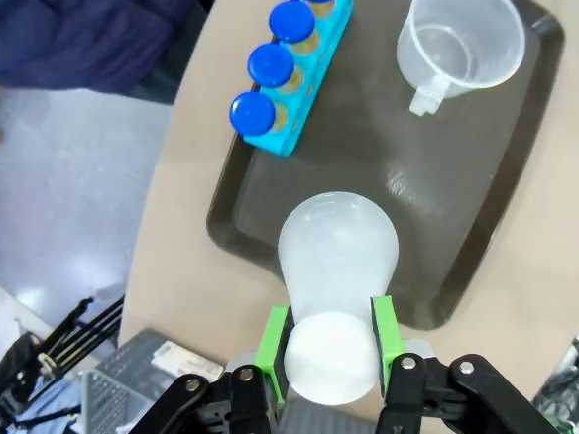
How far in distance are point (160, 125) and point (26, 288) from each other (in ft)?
4.34

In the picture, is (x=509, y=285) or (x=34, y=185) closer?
(x=509, y=285)

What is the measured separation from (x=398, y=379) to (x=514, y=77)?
366 millimetres

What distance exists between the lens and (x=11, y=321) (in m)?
1.75

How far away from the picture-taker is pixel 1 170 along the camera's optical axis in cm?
153.5

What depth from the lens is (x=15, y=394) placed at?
748mm

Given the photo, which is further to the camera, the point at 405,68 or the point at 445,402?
the point at 405,68

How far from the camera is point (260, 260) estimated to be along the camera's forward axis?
1.259ft

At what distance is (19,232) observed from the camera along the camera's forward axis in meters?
1.59

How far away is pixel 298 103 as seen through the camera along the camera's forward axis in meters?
0.31

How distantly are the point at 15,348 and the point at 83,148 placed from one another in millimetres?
1295

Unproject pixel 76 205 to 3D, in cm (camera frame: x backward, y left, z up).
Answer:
(-147.9, 99.2, 5.7)

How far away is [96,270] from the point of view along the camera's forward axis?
5.032ft

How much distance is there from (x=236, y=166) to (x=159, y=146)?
1.11m

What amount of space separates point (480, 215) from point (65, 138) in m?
1.68

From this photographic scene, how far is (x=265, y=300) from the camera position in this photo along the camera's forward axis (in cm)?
41.9

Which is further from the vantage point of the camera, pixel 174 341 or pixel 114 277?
pixel 114 277

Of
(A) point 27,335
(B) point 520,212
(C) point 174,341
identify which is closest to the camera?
(B) point 520,212

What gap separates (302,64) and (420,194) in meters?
0.18

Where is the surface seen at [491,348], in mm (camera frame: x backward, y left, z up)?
(-389, -257, -167)

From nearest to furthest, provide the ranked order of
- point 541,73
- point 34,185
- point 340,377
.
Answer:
1. point 340,377
2. point 541,73
3. point 34,185

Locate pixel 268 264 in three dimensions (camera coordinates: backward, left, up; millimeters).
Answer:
(-383, 23, -50)

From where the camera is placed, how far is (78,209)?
148.1cm
